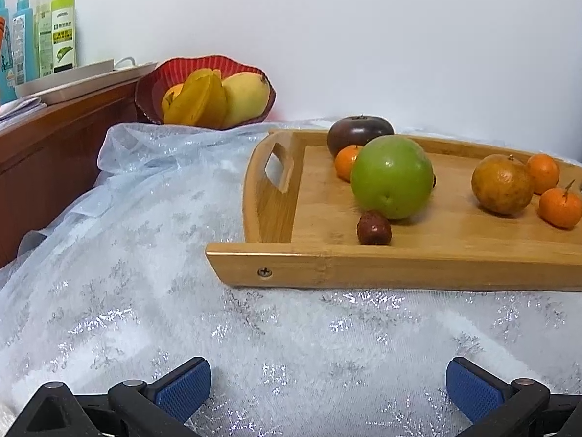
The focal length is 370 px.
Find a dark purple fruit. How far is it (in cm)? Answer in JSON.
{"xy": [350, 131], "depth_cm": 32.5}
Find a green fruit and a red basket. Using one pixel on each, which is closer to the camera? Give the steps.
Green fruit: at (391, 173), depth ≈ 22.8 cm
Red basket: at (174, 71), depth ≈ 51.6 cm
Compare the depths: 22.8 < 51.6
Closer to the camera: green fruit
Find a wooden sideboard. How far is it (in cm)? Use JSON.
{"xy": [27, 153], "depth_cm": 25.8}
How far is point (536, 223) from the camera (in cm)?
27.6
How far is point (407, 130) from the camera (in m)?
0.649
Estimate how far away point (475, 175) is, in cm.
27.6
